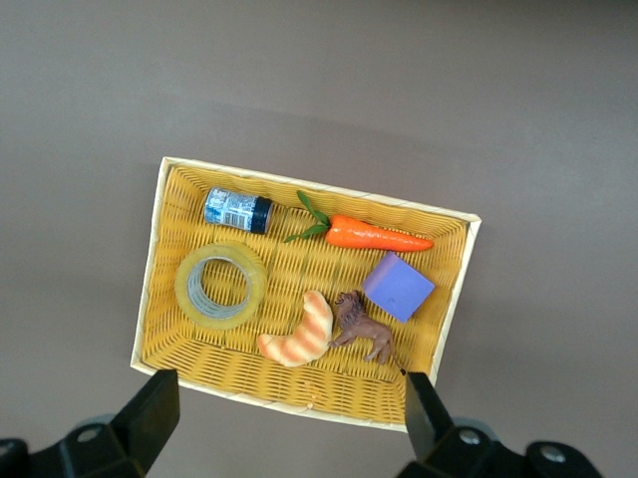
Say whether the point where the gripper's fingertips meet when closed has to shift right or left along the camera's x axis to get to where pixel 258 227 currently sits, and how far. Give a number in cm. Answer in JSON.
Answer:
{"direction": "left", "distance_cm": 6.8}

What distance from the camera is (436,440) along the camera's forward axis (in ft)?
0.367

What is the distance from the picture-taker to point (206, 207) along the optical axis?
475mm

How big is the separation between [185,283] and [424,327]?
31.6 cm

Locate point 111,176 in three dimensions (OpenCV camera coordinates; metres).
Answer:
(-0.292, -0.089, 0.533)

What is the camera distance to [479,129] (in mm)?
512

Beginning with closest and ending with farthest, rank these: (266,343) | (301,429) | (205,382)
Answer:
(205,382)
(266,343)
(301,429)

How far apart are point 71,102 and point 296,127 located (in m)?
0.311

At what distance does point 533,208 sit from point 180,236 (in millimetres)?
479

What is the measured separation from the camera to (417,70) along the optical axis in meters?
0.506

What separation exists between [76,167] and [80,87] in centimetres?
10.9

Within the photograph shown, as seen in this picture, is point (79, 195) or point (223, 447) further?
point (223, 447)

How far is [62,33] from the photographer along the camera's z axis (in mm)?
513

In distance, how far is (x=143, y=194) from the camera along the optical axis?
53.5 cm

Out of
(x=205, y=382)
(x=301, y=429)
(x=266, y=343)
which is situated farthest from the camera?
(x=301, y=429)

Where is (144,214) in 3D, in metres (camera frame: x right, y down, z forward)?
(-0.248, -0.036, 0.538)

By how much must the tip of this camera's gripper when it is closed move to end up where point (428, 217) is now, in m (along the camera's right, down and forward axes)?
(0.141, -0.088, 0.306)

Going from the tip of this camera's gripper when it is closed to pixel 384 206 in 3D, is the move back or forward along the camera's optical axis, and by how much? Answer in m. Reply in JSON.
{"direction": "forward", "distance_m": 0.299}

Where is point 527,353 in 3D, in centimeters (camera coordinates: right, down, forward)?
(29.4, 16.0, 54.5)

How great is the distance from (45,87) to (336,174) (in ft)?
1.360

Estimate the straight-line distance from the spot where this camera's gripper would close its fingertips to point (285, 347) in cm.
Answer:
36.6

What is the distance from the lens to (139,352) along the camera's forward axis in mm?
494

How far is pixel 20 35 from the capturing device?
1.688ft

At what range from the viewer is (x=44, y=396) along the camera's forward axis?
573 millimetres

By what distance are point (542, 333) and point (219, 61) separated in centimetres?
58.2

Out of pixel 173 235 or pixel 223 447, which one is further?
pixel 223 447

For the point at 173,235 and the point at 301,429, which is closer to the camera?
the point at 173,235
